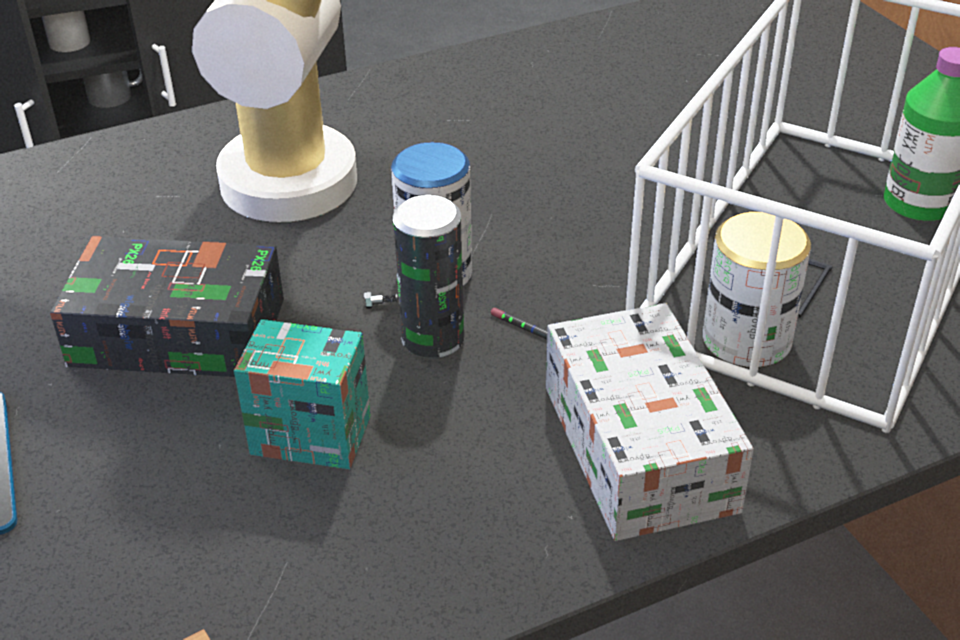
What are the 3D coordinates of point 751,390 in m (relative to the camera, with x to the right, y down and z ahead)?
(0.220, 0.057, 1.027)

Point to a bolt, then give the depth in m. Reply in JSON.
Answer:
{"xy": [378, 299], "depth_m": 1.108}

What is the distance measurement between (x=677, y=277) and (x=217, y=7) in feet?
1.53

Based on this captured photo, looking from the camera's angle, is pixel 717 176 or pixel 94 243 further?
pixel 717 176

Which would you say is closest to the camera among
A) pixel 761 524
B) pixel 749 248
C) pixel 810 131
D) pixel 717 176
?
pixel 761 524

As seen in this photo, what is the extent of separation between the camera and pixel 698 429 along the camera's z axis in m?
0.90

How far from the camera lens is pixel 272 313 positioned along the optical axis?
1.08 m

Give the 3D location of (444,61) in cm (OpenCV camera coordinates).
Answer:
(-4.0, -29.5, 144.8)

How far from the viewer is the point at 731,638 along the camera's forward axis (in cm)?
177.5

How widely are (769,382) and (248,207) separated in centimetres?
51.3

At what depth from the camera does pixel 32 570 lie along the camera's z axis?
2.942 feet

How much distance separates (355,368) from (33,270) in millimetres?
391

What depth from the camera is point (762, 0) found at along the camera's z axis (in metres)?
1.55

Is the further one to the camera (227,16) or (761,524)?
(227,16)

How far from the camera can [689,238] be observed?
115.7 cm

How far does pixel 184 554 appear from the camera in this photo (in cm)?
90.6

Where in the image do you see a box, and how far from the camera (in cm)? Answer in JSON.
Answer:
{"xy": [646, 421], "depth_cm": 90.5}

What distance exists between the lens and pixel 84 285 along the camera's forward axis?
104.6 cm

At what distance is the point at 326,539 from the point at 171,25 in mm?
1599
